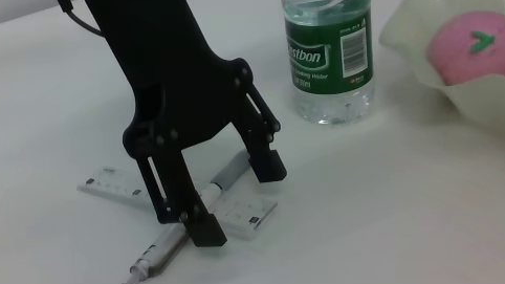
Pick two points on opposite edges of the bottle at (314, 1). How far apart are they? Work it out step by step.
Physical size ≈ 5.7 cm
Endpoints: (283, 3), (370, 0)
Size in the image = sqrt((370 - 283)^2 + (3 - 0)^2) = 87 px
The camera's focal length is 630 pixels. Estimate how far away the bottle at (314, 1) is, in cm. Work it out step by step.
Depth = focal length * physical size / size in the image = 630 * 5.7 / 87 = 41.3 cm
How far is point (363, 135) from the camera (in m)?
0.451
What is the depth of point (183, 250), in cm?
38.4
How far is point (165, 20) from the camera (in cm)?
31.9
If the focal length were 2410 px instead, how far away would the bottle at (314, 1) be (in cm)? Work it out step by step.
Depth = focal length * physical size / size in the image = 2410 * 5.7 / 87 = 157.9 cm
